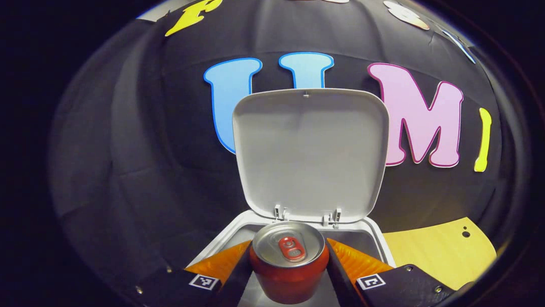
Give the depth of the garbage bin at [381, 243] relative to the camera. [inches] Number only. -> 5.2
Let me know the depth of the pop can at [288, 278]. [inches] Number only. -> 3.0
i need the depth for the point at [346, 57]
[inches] Number only. -> 12.0
Range to the point at [277, 106]? [inches] Number only. -> 7.3
What's the distance to the point at [169, 260] from the camera position? [inches] Number only. -> 18.7
please estimate depth for the point at [365, 114]
[inches] Number only. -> 6.2
Is the point at [172, 163] or the point at [185, 88] the nearer one? -> point at [185, 88]
What depth does the camera see the point at [199, 249] at? [inches] Number only. -> 21.9
